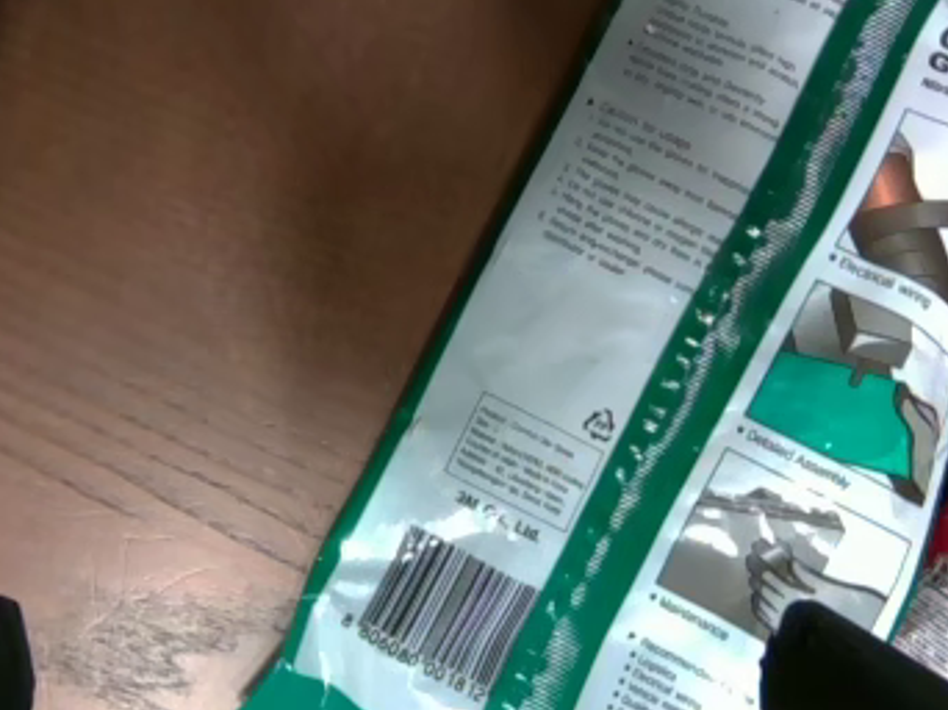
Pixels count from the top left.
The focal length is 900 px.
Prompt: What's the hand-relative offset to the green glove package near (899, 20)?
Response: Travel 12.8 centimeters right, 4.6 centimeters up and 16.3 centimeters forward.

